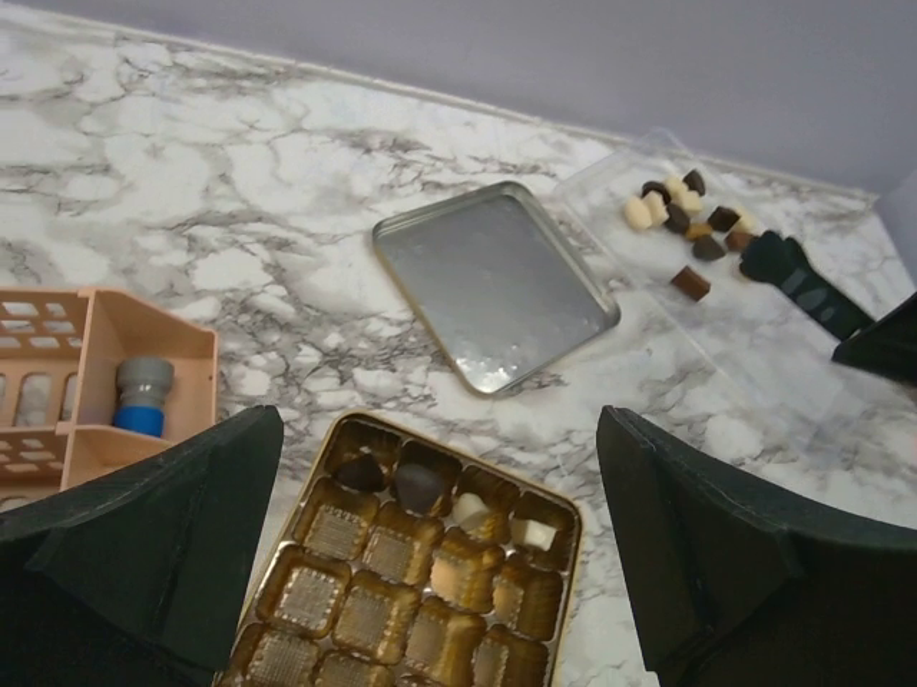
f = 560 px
If the camera were level and pointing due north, would the shallow orange plastic organiser near column 65, row 339 be toward the east or west?
=> west
If this photo were rotated 180 degrees, would the shallow orange plastic organiser near column 65, row 339 end up right of centre?
=> yes
